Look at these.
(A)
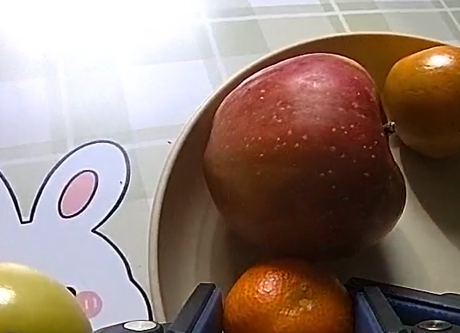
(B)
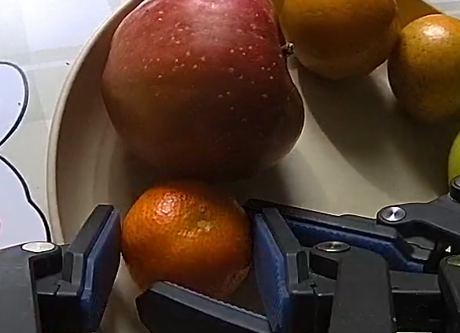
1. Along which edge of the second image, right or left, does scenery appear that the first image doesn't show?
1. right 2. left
1. right
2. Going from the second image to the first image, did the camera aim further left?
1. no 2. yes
2. yes
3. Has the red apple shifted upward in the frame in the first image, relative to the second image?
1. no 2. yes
1. no
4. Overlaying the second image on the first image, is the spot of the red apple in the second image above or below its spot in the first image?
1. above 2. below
1. above
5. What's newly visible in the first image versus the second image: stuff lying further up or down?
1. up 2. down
1. up
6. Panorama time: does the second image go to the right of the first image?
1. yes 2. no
1. yes
